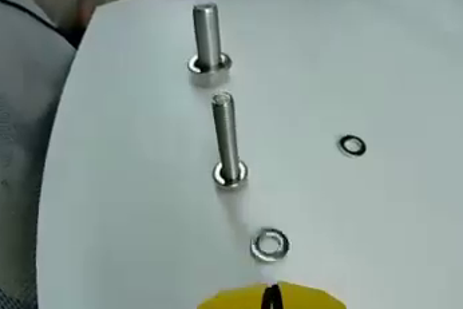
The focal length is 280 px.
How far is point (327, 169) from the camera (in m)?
0.175
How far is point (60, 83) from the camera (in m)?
0.281
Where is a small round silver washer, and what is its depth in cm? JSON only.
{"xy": [261, 252], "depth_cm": 13.9}
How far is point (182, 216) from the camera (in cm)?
15.3
